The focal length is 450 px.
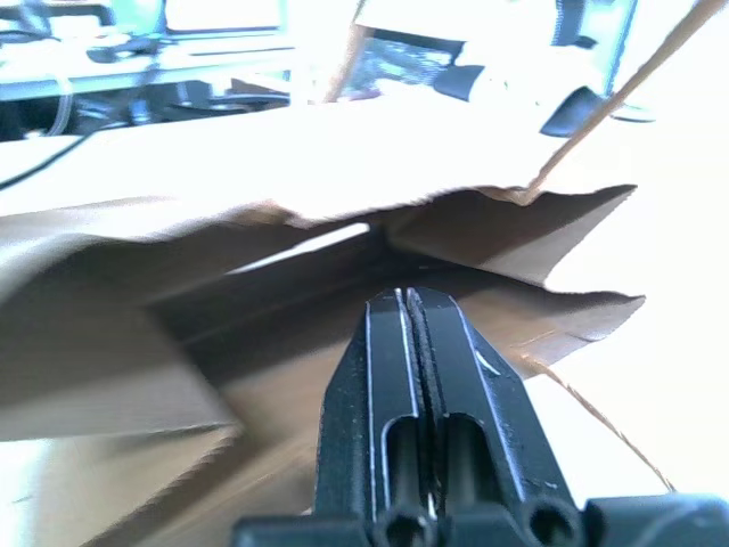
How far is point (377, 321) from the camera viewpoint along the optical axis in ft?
0.261

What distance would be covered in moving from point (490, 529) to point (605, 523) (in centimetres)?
1.2

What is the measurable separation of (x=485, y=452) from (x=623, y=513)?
0.052 feet

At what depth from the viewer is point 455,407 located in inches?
2.40

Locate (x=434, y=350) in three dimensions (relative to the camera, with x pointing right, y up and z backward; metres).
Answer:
(0.012, -0.012, -0.070)

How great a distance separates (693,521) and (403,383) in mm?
37

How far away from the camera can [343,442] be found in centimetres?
6.2

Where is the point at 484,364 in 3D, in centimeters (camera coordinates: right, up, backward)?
(2.1, -1.5, -7.3)

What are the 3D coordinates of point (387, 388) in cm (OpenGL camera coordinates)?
(0.4, -1.7, -6.5)

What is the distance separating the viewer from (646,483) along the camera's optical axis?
147mm

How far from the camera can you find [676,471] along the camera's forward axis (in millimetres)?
153

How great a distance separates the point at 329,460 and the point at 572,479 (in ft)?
0.377

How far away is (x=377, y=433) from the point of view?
6.0cm

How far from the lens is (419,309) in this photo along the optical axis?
0.272 feet

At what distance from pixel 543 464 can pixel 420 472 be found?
1.6cm

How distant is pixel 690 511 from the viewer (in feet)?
0.172

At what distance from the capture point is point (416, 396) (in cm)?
6.4
